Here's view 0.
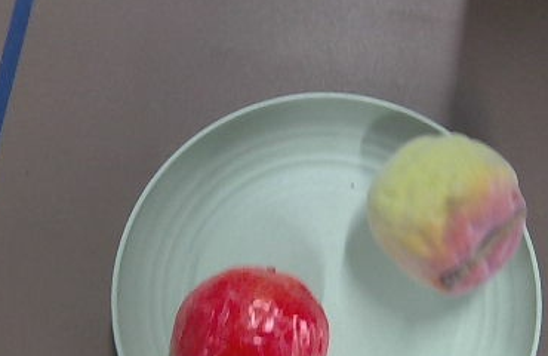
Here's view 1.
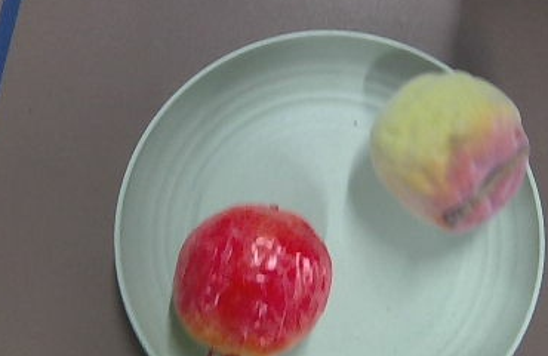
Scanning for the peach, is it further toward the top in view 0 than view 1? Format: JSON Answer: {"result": "no"}
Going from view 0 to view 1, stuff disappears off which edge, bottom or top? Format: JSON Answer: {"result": "top"}
